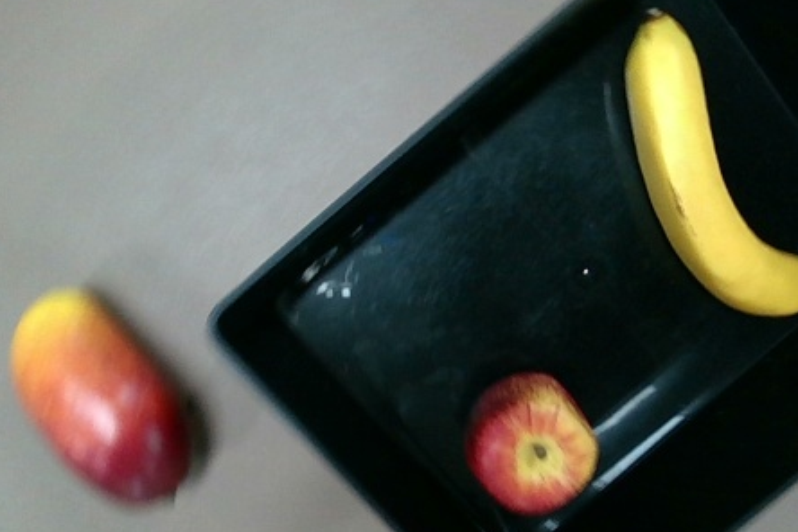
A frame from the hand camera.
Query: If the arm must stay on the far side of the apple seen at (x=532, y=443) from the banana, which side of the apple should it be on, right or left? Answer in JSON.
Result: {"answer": "left"}
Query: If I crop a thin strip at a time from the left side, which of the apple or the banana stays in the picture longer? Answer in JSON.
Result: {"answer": "the banana"}
